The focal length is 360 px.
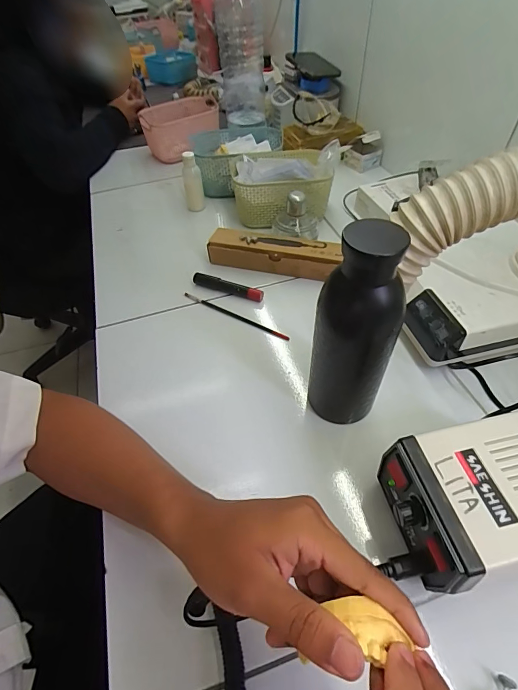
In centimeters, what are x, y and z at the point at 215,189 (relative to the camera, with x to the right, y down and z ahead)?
(-8.1, -29.1, 68.2)

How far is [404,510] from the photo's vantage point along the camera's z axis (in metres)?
0.272

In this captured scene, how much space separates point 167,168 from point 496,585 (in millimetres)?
851

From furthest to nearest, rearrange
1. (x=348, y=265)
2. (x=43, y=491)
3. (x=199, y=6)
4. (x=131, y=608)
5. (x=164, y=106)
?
(x=199, y=6) > (x=164, y=106) > (x=43, y=491) > (x=131, y=608) > (x=348, y=265)

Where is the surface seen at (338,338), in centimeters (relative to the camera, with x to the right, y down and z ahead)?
(6.7, -0.6, 31.0)

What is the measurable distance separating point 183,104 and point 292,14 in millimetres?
412

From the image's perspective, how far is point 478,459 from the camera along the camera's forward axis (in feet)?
0.894

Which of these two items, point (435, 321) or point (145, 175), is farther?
point (145, 175)

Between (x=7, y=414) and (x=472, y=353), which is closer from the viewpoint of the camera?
(x=7, y=414)

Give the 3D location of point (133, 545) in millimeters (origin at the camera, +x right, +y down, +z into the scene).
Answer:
(-110, 177, 322)

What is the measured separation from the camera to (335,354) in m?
0.324

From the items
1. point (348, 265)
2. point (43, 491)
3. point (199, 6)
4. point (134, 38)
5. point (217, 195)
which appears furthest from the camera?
point (134, 38)

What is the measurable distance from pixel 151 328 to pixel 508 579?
46.5 centimetres

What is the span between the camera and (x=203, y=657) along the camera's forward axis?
0.897 feet

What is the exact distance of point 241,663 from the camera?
0.260 metres

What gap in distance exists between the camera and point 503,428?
0.942 feet

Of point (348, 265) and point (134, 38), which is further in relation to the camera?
point (134, 38)

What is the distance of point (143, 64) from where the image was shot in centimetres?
112.5

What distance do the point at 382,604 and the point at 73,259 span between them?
1.034 metres

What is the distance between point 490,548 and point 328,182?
0.512 meters

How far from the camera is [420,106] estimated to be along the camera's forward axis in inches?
35.75

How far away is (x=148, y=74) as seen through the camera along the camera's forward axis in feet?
3.788

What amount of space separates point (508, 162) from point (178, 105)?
27.79 inches
